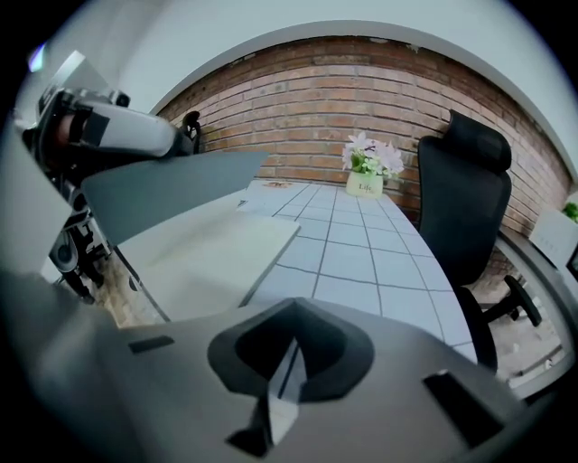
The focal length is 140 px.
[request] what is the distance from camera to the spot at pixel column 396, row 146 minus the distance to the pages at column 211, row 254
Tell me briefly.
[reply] by 261 millimeters
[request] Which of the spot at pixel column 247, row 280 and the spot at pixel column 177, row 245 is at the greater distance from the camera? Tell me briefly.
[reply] The spot at pixel column 177, row 245 lies farther out.
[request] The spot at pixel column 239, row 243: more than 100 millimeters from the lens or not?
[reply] yep
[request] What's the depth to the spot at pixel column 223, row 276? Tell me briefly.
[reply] Depth: 137 millimeters.
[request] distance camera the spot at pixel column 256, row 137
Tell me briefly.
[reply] I'd say 606 millimeters.
